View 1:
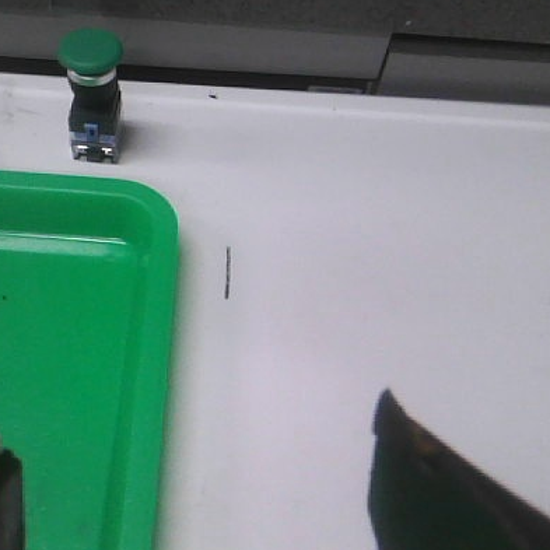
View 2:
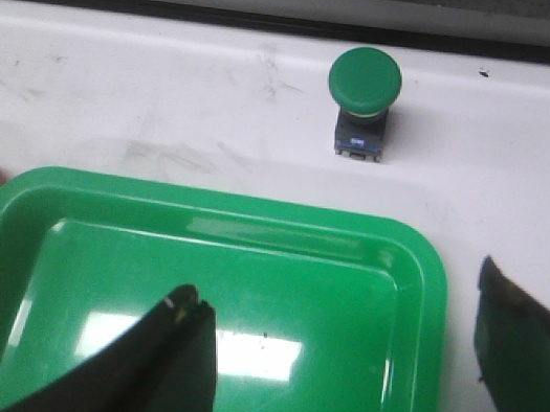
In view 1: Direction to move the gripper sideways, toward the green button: left.
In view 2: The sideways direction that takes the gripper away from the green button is left.
